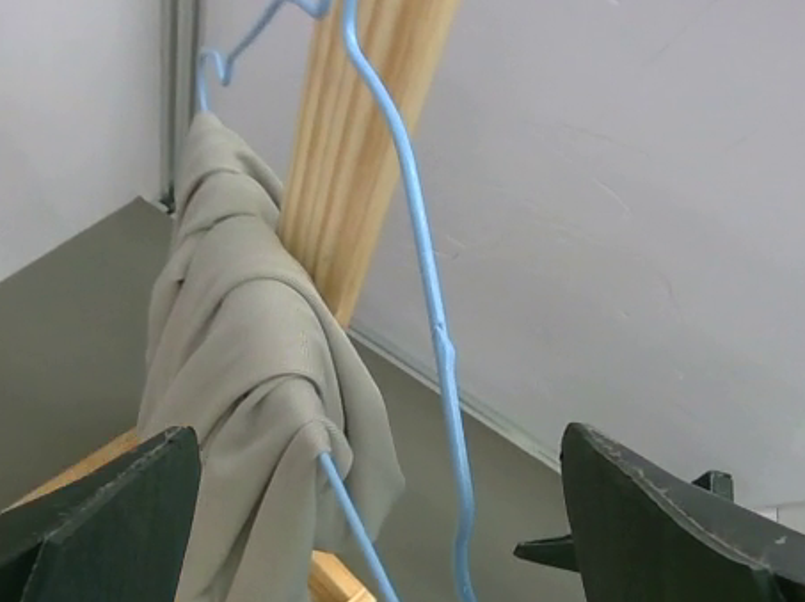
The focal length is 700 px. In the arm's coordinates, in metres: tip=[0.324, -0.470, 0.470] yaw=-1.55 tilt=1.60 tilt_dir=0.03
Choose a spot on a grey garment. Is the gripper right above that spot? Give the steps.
Grey garment: pixel (255, 368)
Spot straight below the gripper: below the picture
Offset right in the picture ≈ -0.029 m
Offset up in the picture ≈ 0.089 m
Picture right, in the arm's axes = (cos(yaw), sin(yaw)) = (cos(-1.55), sin(-1.55)) = (0.021, -1.000)
Picture up, in the arm's axes = (-sin(yaw), cos(yaw)) = (1.000, 0.021)
Move = offset right × picture right + offset up × picture up = -0.029 × (0.021, -1.000) + 0.089 × (1.000, 0.021) = (0.088, 0.031) m
Target = tip + move = (0.324, -0.470) + (0.088, 0.031) = (0.412, -0.439) m
Distance to move = √(0.088² + 0.031²) = 0.093 m
Lined up (within 0.02 m)? 0.093 ≥ 0.02, so no
